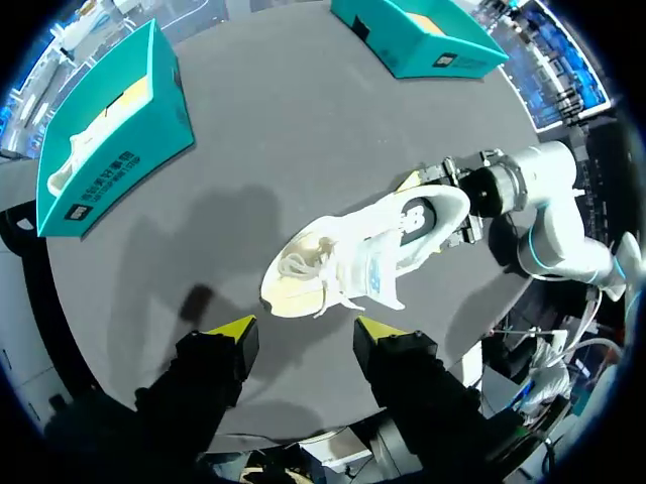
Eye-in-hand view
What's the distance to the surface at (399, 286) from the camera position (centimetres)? Approximately 32.7 centimetres
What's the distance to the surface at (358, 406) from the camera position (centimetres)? Approximately 32.5 centimetres
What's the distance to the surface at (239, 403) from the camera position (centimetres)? Approximately 30.1 centimetres
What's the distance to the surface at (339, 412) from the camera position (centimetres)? Approximately 32.1 centimetres
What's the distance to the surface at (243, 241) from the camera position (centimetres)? Approximately 30.1 centimetres
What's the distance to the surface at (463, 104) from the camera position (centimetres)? Approximately 33.4 centimetres
